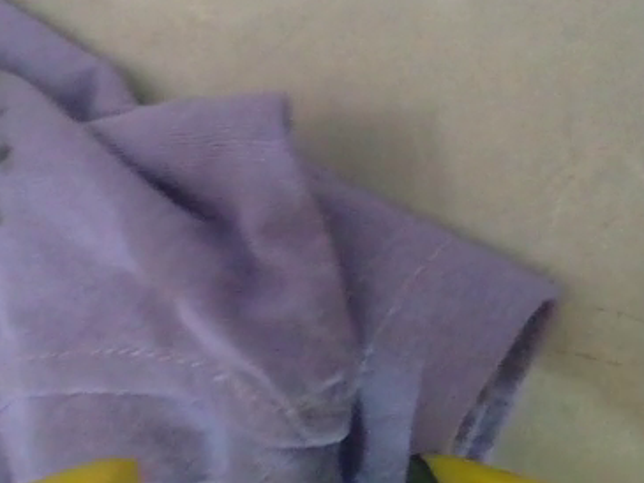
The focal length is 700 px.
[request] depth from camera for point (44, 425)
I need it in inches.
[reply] 4.6 inches
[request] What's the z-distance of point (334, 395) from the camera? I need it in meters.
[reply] 0.094 meters
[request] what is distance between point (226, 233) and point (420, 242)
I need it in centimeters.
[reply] 2.8 centimeters
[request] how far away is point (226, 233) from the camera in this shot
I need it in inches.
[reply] 4.0 inches
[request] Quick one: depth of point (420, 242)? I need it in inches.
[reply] 3.9 inches
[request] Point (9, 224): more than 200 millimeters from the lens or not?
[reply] no
